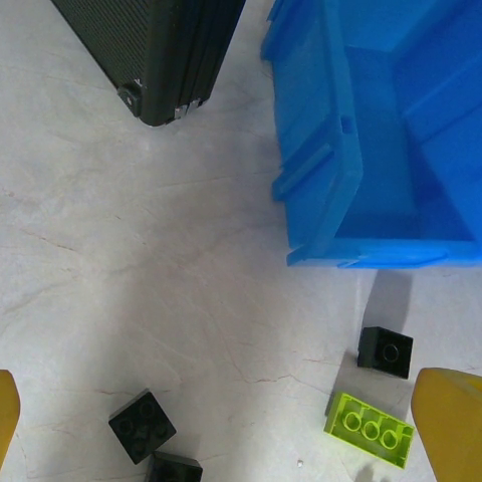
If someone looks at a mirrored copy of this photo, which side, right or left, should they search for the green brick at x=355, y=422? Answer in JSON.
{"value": "left"}
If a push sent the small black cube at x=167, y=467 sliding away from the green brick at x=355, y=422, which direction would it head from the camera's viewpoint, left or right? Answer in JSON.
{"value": "left"}
